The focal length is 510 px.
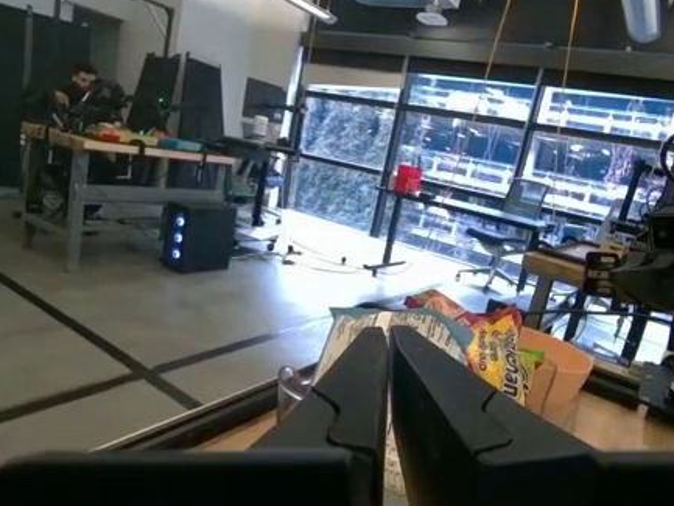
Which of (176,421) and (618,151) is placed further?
(618,151)

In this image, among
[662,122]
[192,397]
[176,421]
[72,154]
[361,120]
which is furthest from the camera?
[361,120]

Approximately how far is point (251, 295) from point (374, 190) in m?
2.379

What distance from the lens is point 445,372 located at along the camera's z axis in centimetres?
8.0

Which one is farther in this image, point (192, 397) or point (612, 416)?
point (192, 397)

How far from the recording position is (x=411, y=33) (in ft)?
16.774

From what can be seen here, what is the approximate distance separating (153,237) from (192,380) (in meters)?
2.214

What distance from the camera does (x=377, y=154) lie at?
5.367m

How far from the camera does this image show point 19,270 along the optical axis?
3086mm

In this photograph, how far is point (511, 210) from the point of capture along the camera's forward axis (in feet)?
15.719

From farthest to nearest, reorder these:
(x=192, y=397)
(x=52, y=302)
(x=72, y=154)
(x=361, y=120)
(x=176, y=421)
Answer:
(x=361, y=120), (x=72, y=154), (x=52, y=302), (x=192, y=397), (x=176, y=421)

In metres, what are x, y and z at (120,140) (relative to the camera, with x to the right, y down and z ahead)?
(-1.400, -0.725, 3.294)

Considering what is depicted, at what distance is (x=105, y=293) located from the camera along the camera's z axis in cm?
298.7

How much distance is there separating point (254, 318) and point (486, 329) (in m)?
2.707

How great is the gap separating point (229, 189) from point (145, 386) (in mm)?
2322

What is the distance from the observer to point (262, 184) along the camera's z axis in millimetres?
5198

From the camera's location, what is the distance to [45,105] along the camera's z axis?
349.8 cm

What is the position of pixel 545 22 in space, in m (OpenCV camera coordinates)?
(1.889, -2.086, 4.534)

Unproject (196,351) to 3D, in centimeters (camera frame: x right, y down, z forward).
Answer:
(-69.0, 48.4, 249.1)

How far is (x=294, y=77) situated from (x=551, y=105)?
2.677 metres

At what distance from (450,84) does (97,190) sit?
11.196 ft

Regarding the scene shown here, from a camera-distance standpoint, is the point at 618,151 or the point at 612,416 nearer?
the point at 612,416

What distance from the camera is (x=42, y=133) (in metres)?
3.324
